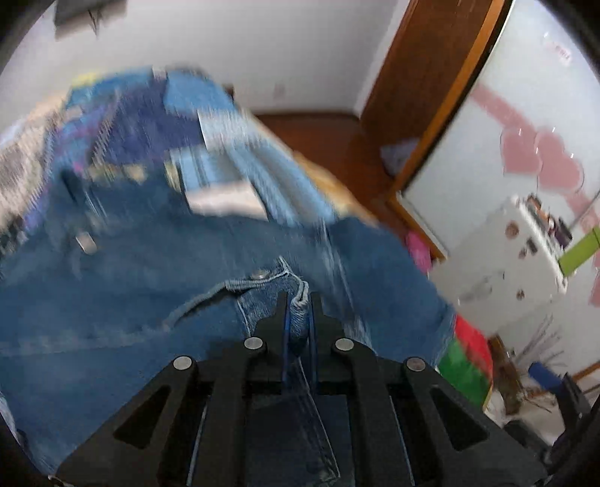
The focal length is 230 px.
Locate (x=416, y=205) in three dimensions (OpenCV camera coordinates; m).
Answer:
(0.608, -0.188, 1.085)

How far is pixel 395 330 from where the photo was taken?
0.190 metres

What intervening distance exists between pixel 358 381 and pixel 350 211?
249 millimetres

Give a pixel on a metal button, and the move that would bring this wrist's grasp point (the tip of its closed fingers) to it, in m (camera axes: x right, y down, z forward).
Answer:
(259, 276), offset (-0.035, -0.005, 0.064)

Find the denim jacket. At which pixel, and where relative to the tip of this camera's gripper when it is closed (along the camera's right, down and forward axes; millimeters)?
[131,300], offset (-144, 16, 23)

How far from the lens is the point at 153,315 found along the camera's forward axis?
6.15 inches

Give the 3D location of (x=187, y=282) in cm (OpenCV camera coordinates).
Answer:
(-10.0, 3.6, 18.4)

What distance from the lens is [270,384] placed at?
0.065m

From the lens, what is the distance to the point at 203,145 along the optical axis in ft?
1.170

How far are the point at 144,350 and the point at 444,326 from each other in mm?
304

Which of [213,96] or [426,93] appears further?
[426,93]

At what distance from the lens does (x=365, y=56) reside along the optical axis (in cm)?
136.0

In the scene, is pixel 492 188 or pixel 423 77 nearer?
pixel 492 188

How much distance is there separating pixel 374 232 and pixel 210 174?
237 mm

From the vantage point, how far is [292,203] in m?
0.276

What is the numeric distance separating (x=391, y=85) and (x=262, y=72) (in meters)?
1.052

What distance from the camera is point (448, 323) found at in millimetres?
227

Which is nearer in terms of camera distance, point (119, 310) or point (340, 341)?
point (340, 341)

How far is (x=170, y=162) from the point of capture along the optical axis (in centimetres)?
31.0
